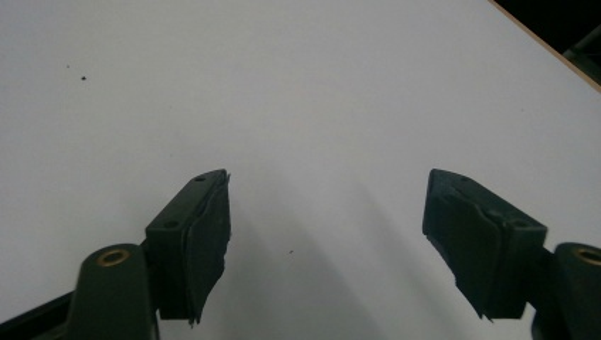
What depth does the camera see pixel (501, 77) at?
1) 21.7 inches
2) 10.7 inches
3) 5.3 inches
2
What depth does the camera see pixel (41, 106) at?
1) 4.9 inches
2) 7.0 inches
1
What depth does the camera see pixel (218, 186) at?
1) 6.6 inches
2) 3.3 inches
2
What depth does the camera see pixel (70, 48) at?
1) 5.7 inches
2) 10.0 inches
1
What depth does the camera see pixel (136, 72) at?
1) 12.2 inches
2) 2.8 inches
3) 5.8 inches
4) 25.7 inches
3
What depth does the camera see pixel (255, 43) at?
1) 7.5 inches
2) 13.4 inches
1
